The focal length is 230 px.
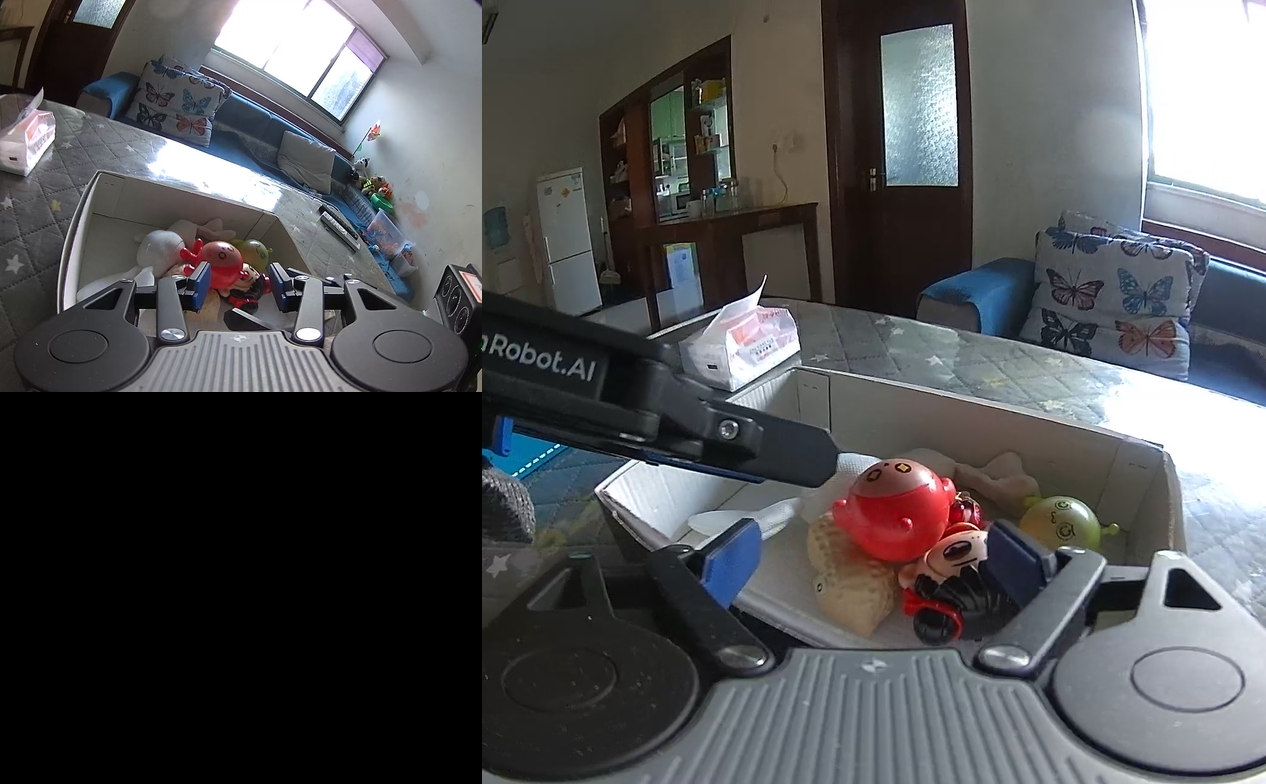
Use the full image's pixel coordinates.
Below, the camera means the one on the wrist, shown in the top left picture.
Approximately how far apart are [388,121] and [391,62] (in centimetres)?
101.9

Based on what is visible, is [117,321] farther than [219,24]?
No

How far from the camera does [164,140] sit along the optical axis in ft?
1.803

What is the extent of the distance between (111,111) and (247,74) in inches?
69.12

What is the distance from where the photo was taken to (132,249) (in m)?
0.257

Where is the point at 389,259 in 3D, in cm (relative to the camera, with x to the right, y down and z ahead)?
(125.4, 51.8, 162.3)

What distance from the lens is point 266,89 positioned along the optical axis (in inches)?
97.20

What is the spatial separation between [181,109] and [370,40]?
2.711 metres

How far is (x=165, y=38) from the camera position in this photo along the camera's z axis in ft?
4.942

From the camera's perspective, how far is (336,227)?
0.643 m

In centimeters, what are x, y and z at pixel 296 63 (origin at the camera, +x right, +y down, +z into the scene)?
(67.8, -164.1, 247.9)

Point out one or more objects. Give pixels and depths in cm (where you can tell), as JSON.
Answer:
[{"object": "white plush", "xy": [159, 248], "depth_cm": 22.8}, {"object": "green-yellow face toy", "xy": [255, 248], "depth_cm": 30.5}, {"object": "red round toy", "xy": [222, 262], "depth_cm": 21.4}, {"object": "white cardboard box", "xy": [83, 207], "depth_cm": 18.6}, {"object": "tissue pack", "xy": [23, 141]}]

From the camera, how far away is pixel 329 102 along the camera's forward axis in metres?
2.830

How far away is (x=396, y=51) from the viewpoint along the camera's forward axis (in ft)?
6.838

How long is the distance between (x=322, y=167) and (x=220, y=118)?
1035mm

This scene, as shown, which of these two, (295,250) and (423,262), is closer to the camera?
(295,250)

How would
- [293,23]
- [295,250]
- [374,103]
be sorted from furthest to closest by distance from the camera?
[374,103] → [293,23] → [295,250]

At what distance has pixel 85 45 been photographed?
1.407m
